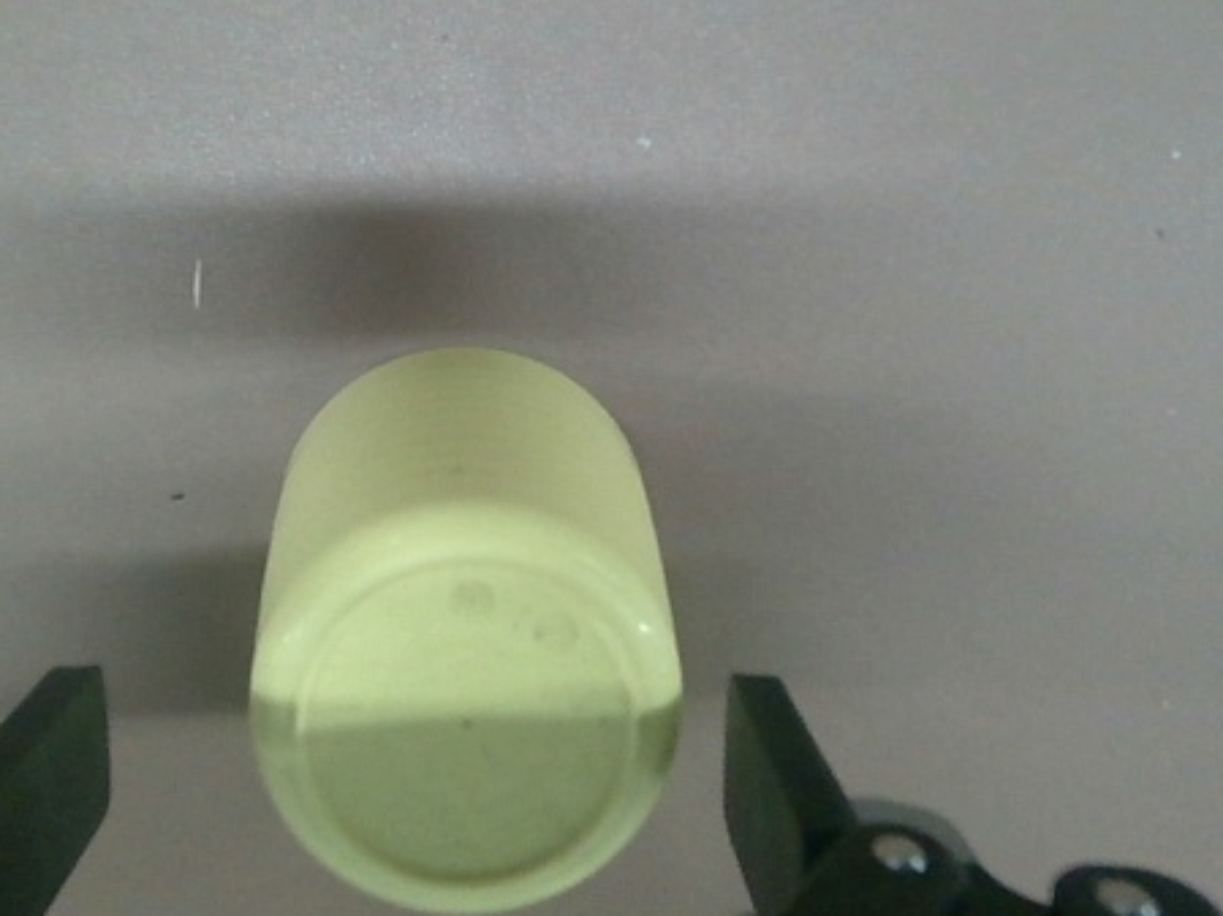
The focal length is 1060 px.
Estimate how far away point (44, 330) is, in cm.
20.7
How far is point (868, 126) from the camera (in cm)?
21.0
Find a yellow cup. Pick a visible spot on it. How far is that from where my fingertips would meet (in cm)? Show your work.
Where the fingertips would meet: at (426, 699), depth ~ 16.4 cm
Yellow cup: at (468, 678), depth ~ 13.3 cm
Ahead = object depth - fingertip depth = 13.3 - 16.4 = -3.1 cm
Right of the fingertips ~ 0.7 cm
Down from the fingertips ~ -1.4 cm
Total distance = sqrt(ahead**2 + right**2 + down**2) = sqrt((-3.1)**2 + 0.7**2 + (-1.4)**2) = 3.5 cm
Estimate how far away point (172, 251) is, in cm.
20.7
